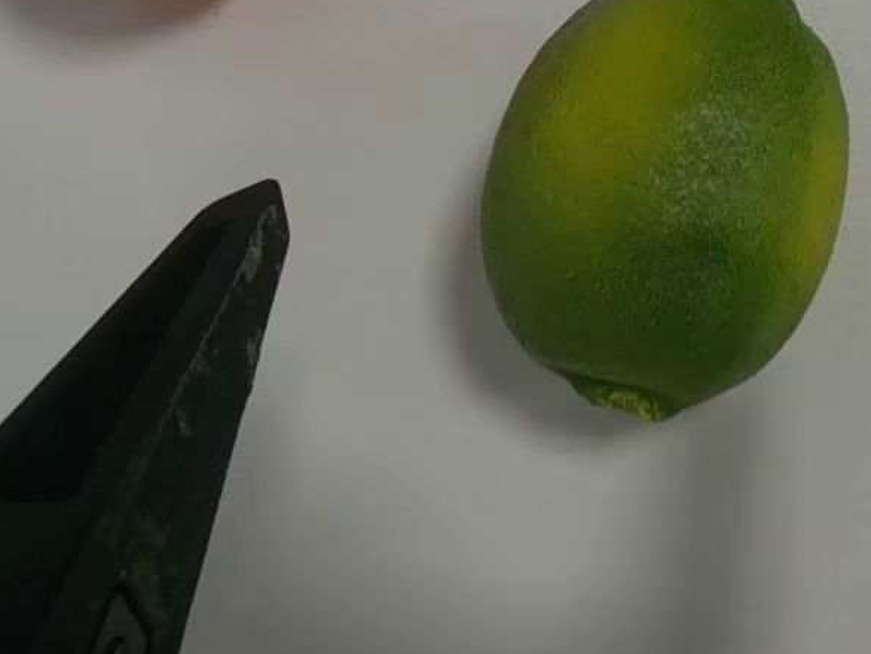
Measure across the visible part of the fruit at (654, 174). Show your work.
True size ≈ 6.1 cm
Endpoints: (505, 112), (832, 248)
Size in the image = √((832 − 505)² + (248 − 112)²) = 354 px
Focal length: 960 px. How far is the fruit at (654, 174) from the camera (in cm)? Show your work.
Depth = focal length × true size ÷ size in the image = 960 × 6.1 ÷ 354 = 16.5 cm
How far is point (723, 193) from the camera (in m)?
0.154
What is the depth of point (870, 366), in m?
0.205
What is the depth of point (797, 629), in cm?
20.2
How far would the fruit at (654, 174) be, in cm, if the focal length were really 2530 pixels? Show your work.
Depth = focal length × true size ÷ size in the image = 2530 × 6.1 ÷ 354 = 43.6 cm
